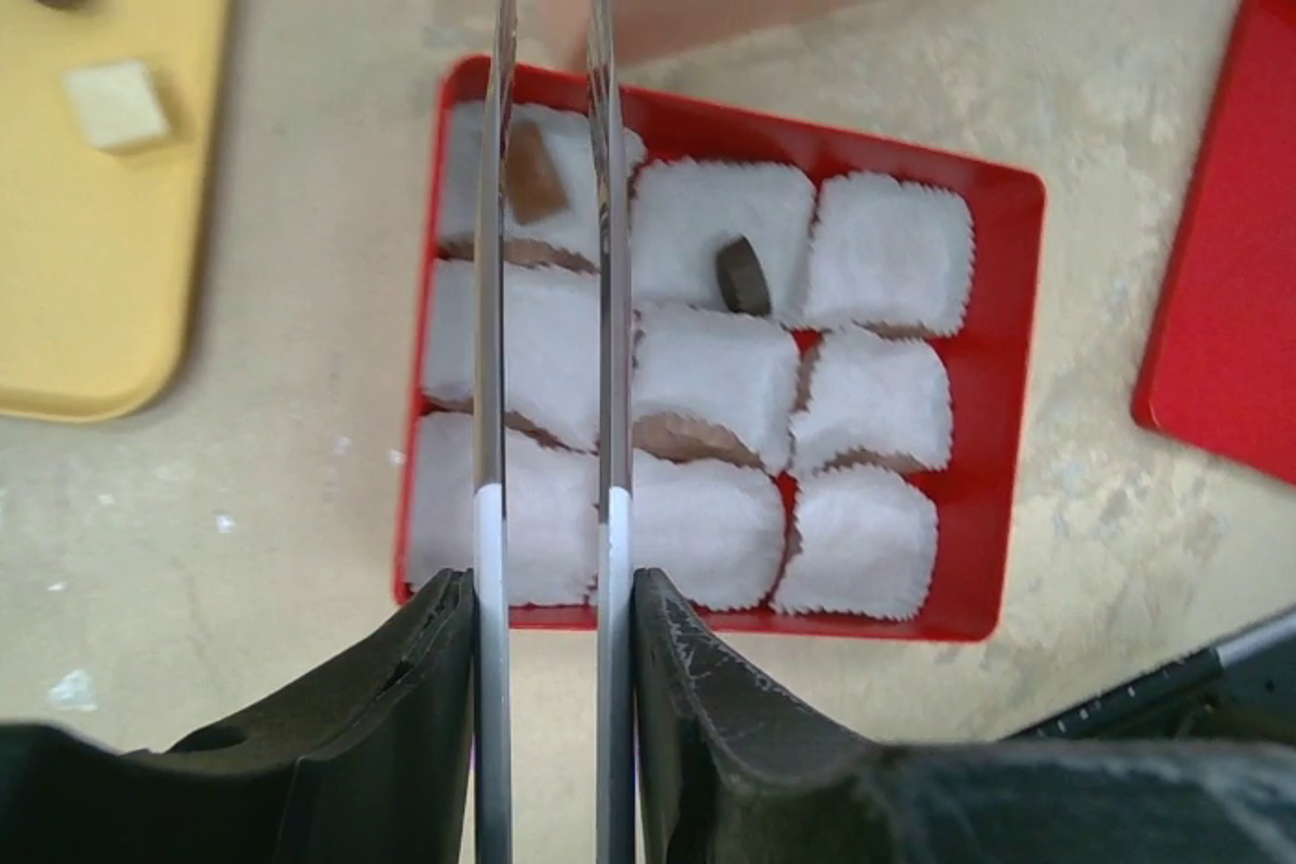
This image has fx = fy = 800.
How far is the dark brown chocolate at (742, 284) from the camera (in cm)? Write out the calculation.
Actual size: about 3.2 cm
Endpoints: (729, 244), (753, 315)
Size in pixels = sqrt((753 - 729)^2 + (315 - 244)^2) = 75 px
Depth = focal length * actual size / size in pixels = 800 * 3.2 / 75 = 34.1 cm
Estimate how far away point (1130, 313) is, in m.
0.416
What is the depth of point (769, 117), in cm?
30.0
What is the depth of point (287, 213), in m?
0.314
